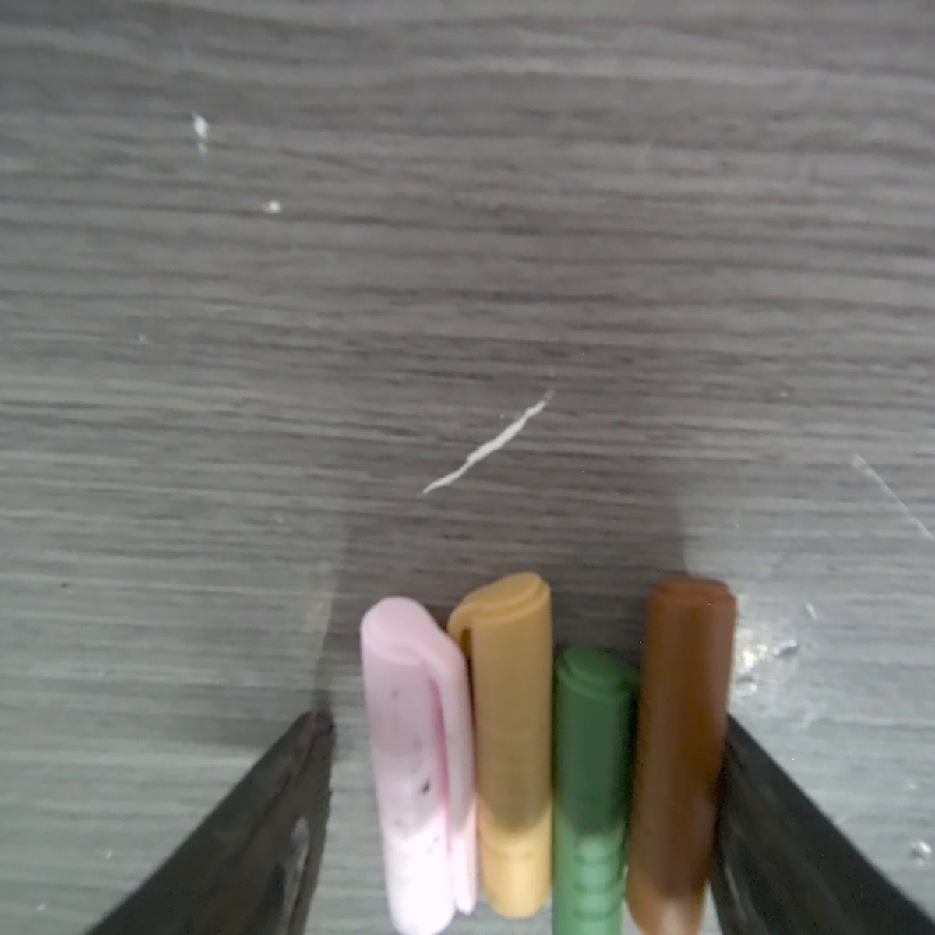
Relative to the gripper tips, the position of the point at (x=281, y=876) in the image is lower.
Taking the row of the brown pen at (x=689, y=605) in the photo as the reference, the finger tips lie below it.
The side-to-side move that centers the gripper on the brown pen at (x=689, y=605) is 2.7 cm right.
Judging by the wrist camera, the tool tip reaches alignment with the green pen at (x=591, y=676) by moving up.
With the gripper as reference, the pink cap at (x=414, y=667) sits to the left.
